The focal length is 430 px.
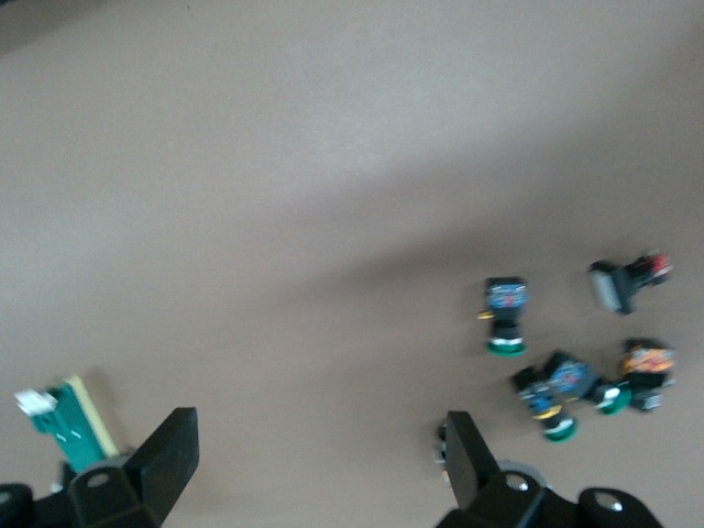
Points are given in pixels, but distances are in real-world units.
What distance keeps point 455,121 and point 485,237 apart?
0.120 m

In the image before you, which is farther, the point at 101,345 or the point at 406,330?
the point at 101,345

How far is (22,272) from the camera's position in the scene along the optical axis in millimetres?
508

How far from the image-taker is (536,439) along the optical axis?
49.3 centimetres

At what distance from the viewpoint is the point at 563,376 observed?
0.439 m

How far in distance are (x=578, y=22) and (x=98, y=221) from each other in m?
0.531

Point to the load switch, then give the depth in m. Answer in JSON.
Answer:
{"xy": [64, 424], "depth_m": 0.510}

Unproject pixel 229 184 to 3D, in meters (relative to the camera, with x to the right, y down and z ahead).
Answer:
(-0.134, -0.087, 0.454)

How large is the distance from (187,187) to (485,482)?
17.02 inches

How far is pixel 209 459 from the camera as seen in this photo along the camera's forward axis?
1.804ft

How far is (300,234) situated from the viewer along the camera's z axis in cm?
45.9

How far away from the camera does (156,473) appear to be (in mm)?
118

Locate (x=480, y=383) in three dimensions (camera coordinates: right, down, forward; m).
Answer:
(0.142, 0.134, 0.482)

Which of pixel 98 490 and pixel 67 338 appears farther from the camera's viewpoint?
pixel 67 338

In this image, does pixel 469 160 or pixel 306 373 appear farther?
pixel 306 373

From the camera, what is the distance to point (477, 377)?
18.91 inches

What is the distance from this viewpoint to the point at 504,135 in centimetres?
41.2

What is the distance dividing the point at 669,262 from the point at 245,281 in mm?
445
